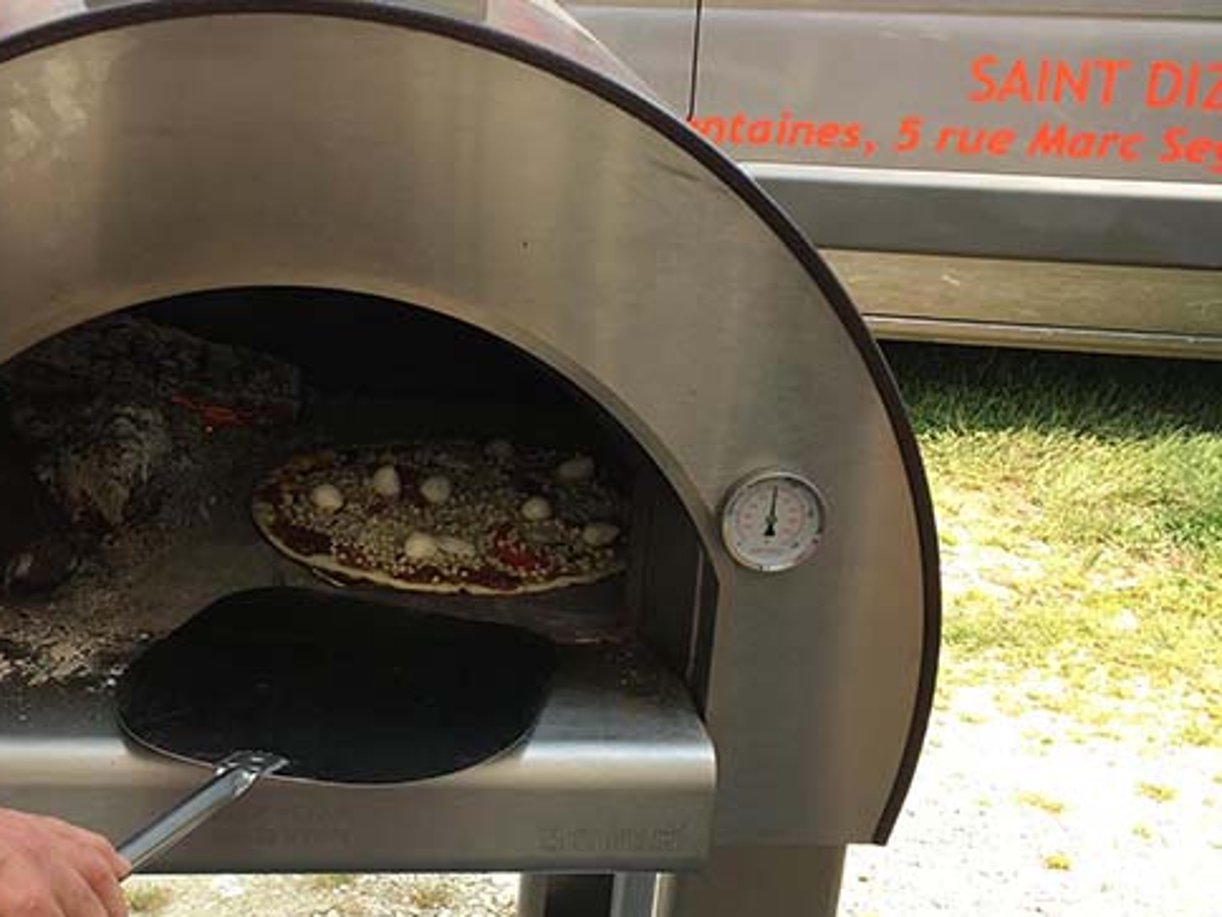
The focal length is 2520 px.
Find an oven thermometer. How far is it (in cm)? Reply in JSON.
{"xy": [773, 521], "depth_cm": 172.4}
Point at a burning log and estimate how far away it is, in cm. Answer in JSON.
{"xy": [3, 498], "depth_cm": 200.9}
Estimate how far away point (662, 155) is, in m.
1.643
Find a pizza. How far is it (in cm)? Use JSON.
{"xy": [445, 516], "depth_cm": 216.8}
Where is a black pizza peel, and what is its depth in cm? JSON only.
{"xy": [334, 685], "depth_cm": 189.4}
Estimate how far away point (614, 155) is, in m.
1.643
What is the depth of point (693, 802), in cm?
178.7
